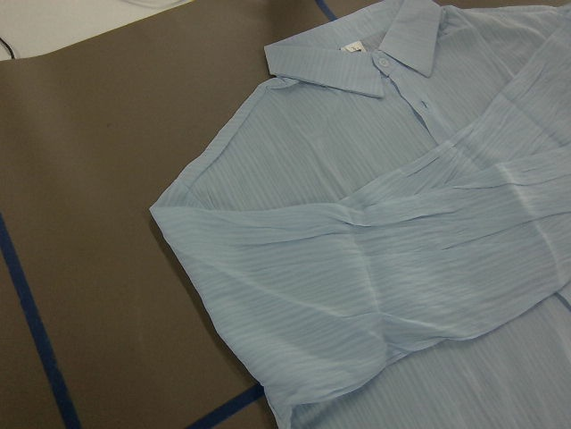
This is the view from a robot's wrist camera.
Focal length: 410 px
- How distant is the shirt located at (357, 267) from pixel (175, 231)? Reply in plain English.
- Around 16.1 centimetres.
- Pixel (175, 231) or pixel (550, 26), farther from camera? Reply in plain English.
- Looks like pixel (550, 26).
- Less than 23 centimetres from the camera: is that where the shirt located at (357, 267) is?
- Nope
- Check: pixel (167, 408) nearer than 70 centimetres to camera?
- Yep
- I want to know how far pixel (402, 219) is from pixel (81, 350). Reply in plain English.
- Somewhere around 29.0 centimetres.
- Quick one: depth of pixel (402, 219)? Reply in plain English.
- 38.1 centimetres or so.
- Estimate depth: pixel (81, 350). Reply in plain English.
- Pixel (81, 350) sits about 31.9 centimetres away.
